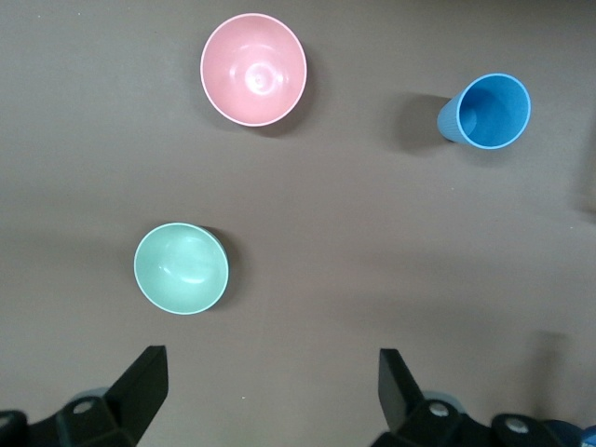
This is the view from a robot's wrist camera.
Q1. Am I right that the pink bowl at (x=253, y=60) is wider than 0.072 m? Reply YES or NO.
A1. YES

Q2. What depth does the camera see the blue cup at (x=487, y=116) at?
A2. 0.478 m

Q3. Tell me how far into the scene the pink bowl at (x=253, y=60) sits, measured from the camera.
A3. 0.489 m

